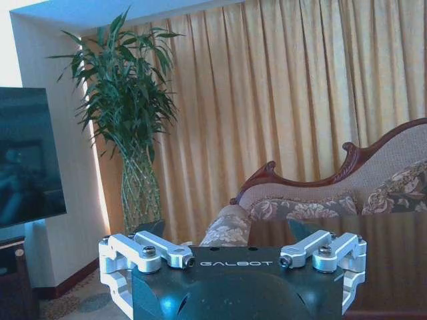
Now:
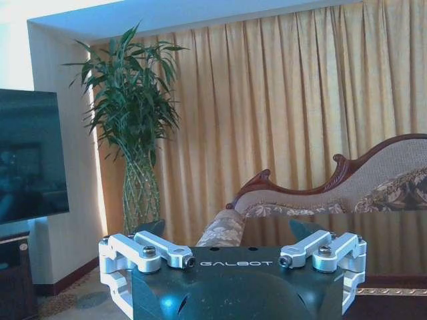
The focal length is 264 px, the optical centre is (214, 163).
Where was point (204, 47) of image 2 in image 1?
[201, 33]
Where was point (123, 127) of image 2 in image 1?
[118, 122]
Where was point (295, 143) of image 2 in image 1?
[301, 131]
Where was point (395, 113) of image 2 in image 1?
[408, 95]
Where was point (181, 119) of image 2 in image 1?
[179, 111]
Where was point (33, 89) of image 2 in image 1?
[21, 85]
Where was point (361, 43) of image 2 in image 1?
[370, 20]
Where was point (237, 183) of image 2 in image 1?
[242, 176]
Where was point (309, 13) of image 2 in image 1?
out of view
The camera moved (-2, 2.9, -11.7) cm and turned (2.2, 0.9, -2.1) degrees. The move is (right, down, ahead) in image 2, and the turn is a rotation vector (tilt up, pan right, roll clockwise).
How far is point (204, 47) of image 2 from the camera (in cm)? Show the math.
Match in image 1: (201, 33)
Lens distortion: small
With the camera's turn undone = (201, 33) rotated by (-2.2, -0.9, 2.1) degrees = (202, 45)
Shift in x = 202 - 204 = -2 px, too small to triangulate
Depth ≈ 264.0 cm
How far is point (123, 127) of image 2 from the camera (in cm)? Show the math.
Match in image 1: (118, 122)
Lens distortion: small
With the camera's turn undone = (118, 122) rotated by (-2.2, -0.9, 2.1) degrees = (115, 129)
Shift in x = 115 - 123 = -8 px, too small to triangulate
Depth ≈ 197.6 cm
